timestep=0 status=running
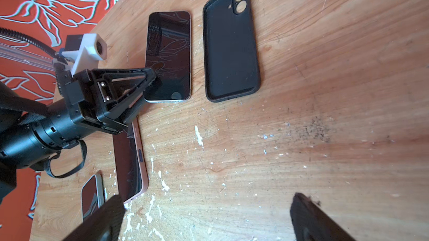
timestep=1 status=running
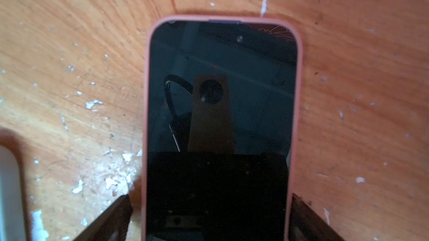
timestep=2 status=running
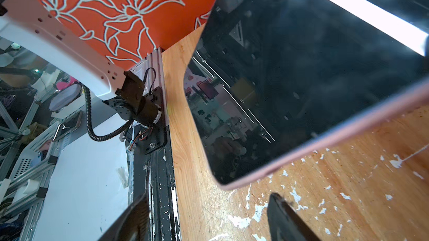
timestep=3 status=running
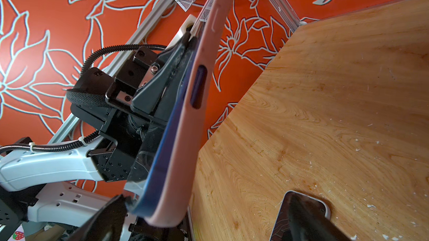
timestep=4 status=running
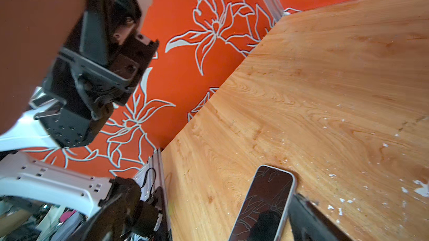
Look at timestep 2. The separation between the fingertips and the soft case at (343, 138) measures 74mm.
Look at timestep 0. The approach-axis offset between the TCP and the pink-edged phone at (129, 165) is 164mm.
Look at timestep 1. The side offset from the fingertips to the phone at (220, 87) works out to 8mm to the right.
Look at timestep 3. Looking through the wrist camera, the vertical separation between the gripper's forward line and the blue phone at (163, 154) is 44mm up.
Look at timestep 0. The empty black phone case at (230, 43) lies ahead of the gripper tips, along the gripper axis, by 179mm.
